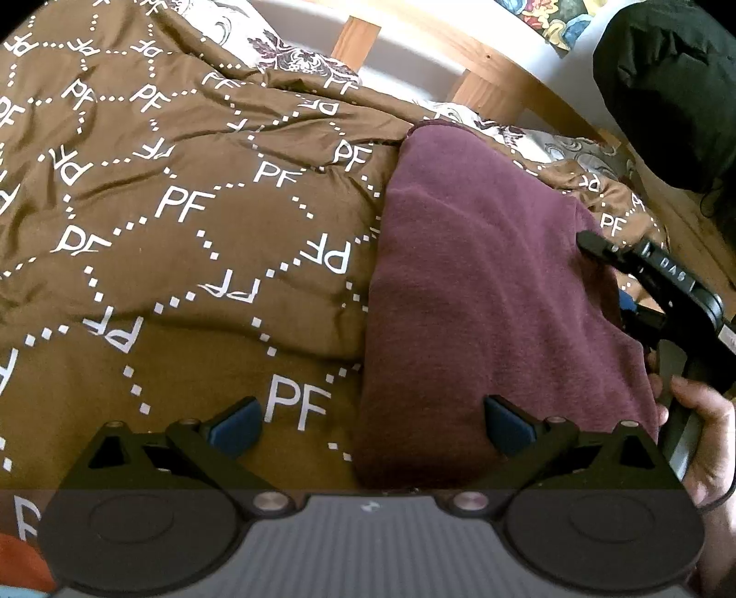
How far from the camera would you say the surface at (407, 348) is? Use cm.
approximately 16.4cm
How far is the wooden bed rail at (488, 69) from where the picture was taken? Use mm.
approximately 395mm
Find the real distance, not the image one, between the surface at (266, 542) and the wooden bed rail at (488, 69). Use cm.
approximately 57.7cm
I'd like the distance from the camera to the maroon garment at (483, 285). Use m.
approximately 0.187m
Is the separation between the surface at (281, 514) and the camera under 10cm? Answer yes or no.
yes
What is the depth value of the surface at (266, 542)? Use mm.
approximately 46mm
